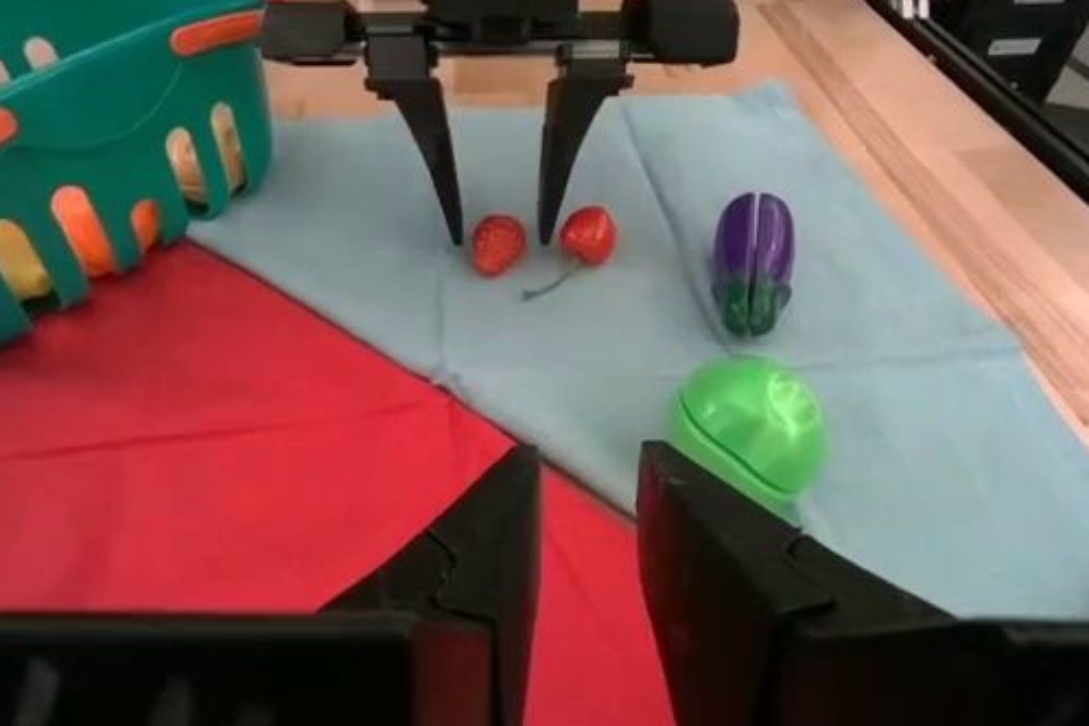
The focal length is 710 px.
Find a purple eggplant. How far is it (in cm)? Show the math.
Position in the image: (751, 287)
Endpoints: (713, 264), (792, 264)
Apparent span = 792 − 713 = 79 px
Actual span ≈ 3.1 cm
Distance from the camera = focal length × actual span / apparent span = 710 × 3.1 / 79 = 27.9 cm
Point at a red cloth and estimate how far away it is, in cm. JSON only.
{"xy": [189, 458], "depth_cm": 24.2}
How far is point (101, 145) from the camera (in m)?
0.27
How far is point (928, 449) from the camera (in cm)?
24.4
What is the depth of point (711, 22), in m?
0.27
